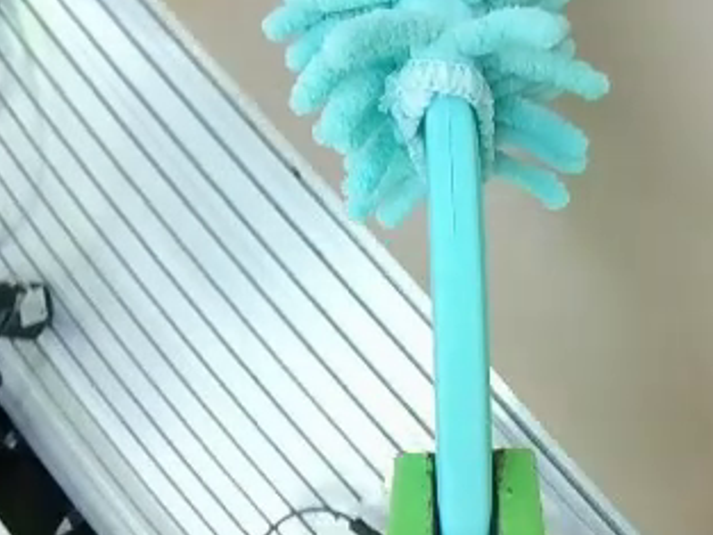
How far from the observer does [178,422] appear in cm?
70.0

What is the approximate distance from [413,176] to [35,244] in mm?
653

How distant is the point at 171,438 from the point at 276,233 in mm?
221

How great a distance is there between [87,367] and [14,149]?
216 millimetres

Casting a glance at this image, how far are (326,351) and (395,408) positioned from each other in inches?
2.66

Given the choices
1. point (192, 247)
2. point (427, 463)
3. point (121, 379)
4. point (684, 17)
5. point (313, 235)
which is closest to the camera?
point (427, 463)

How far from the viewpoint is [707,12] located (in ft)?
1.119

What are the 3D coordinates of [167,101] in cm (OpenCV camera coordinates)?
(-15.4, -13.4, 64.7)

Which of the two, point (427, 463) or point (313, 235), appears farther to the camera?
point (313, 235)

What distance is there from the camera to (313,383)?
634mm

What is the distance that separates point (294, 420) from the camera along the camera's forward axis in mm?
647

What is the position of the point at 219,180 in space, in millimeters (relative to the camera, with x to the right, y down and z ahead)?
(-108, -68, 639)

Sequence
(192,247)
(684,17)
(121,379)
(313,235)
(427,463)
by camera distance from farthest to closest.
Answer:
(121,379) → (192,247) → (313,235) → (684,17) → (427,463)

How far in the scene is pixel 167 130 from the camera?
25.64 inches

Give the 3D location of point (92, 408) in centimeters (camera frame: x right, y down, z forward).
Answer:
(-25.0, 13.2, 74.3)

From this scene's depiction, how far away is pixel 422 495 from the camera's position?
0.129 meters

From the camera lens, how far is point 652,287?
377 mm

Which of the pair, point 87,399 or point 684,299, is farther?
point 87,399

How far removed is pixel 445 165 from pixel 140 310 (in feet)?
1.947

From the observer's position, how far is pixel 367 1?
0.503ft

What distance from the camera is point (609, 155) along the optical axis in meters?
0.374

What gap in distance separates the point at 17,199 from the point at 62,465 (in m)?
0.265

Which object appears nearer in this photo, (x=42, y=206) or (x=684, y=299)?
(x=684, y=299)
